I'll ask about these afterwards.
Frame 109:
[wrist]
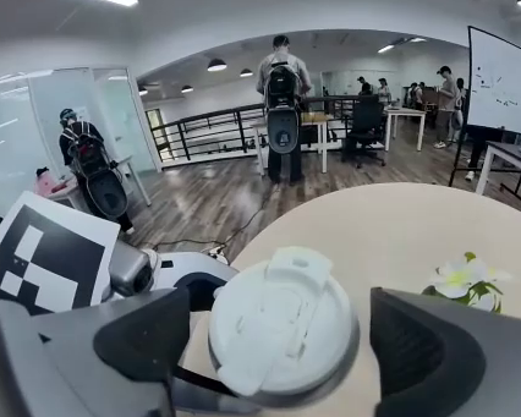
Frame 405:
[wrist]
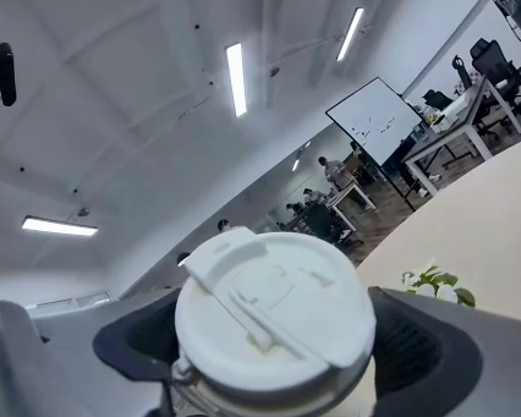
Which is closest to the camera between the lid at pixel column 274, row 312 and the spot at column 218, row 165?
The lid at pixel column 274, row 312 is nearer the lens.
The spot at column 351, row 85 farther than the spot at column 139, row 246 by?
Looks like 0.7 m.
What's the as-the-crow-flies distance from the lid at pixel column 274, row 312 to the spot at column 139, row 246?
Best guess: 4.1 m.
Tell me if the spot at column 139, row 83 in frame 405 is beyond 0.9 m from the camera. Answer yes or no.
yes
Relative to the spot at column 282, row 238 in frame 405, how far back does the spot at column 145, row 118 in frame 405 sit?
by 2.4 m
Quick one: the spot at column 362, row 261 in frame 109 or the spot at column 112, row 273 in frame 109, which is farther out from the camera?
Looks like the spot at column 362, row 261 in frame 109.
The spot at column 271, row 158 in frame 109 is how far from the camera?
Somewhere near 2.3 m.
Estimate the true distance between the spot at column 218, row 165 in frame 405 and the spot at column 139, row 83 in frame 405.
Just about 2.0 m.
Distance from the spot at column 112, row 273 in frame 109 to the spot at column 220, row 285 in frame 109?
I'd say 0.1 m.
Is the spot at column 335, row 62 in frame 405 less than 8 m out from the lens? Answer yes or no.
yes
